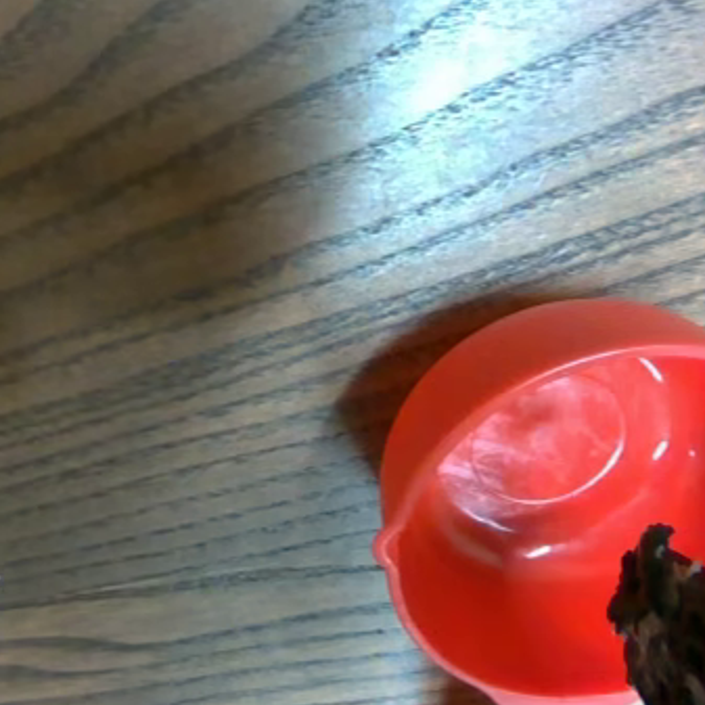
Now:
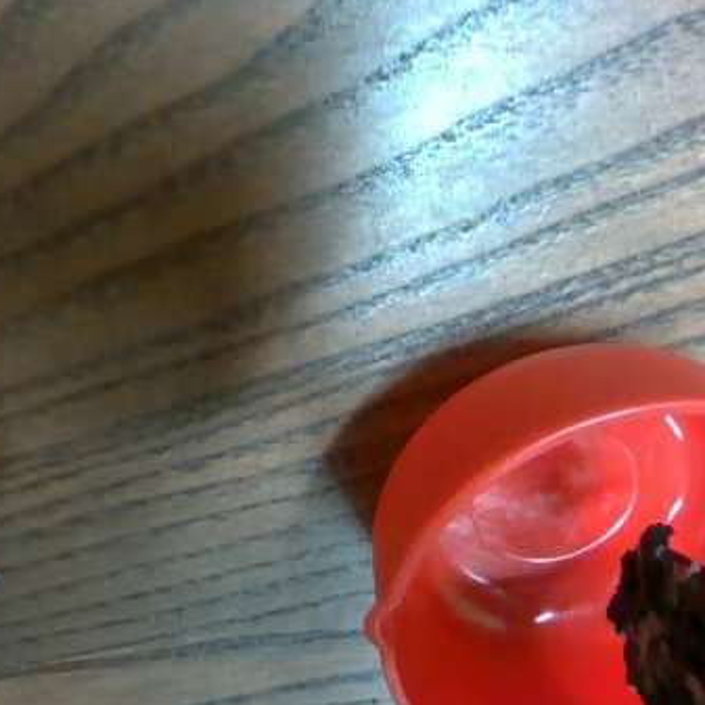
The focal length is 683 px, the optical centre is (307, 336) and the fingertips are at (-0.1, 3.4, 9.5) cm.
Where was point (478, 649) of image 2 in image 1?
[476, 583]
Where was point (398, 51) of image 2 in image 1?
[408, 28]
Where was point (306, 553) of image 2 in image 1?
[318, 493]
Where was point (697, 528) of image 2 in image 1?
[678, 471]
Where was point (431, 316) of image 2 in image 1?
[436, 275]
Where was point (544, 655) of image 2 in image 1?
[537, 589]
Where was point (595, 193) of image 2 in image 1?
[588, 161]
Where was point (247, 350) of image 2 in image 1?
[266, 305]
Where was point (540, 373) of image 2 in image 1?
[535, 325]
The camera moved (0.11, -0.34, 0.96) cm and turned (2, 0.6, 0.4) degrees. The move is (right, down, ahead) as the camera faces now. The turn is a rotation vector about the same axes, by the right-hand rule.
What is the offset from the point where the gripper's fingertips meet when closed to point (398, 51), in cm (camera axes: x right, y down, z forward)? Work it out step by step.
In image 1: (408, 28)
Lens distortion: small
Corrected for the turn = (408, 28) rotated by (-2, -0.6, -0.4) degrees = (397, 56)
Parallax in y = 56 - 51 = 5 px, too small to triangulate
Depth by eye ≈ 9.6 cm
Right of the camera = (x - centre x) · depth / focal length = (398 - 307) · 9.6 / 683 = 1.3 cm
Down from the camera = (y - centre y) · depth / focal length = (51 - 336) · 9.6 / 683 = -4.0 cm
From the fingertips = (right, down, depth) - fingertips = (1.3, -4.0, 9.6) - (-0.1, 3.4, 9.5) = (1.4, -7.4, 0.1) cm
Is that point where the fingertips would close? no
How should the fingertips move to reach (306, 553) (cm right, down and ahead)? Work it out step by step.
In image 1: (318, 493)
Lens distortion: small
Corrected for the turn = (318, 493) rotated by (-2, -0.6, -0.4) degrees = (312, 518)
Parallax in y = 518 - 553 = -35 px
Pixels from centre = 518 - 336 = 182 px
Depth = (focal length · move down - pixels from centre · move ahead) / parallax = (683 · (-0.34) - 182 · 0.96) / (-35) = (-232.22 - 174.72) / (-35) = -406.94 / (-35) = 11.6 cm
Right of the camera = (x - centre x) · depth / focal length = (306 - 307) · 11.6 / 683 = 0.0 cm
Down from the camera = (y - centre y) · depth / focal length = (553 - 336) · 11.6 / 683 = 3.7 cm
From the fingertips = (right, down, depth) - fingertips = (0.0, 3.7, 11.6) - (-0.1, 3.4, 9.5) = (0.1, 0.3, 2.1) cm
Is that point where the fingertips would close? no
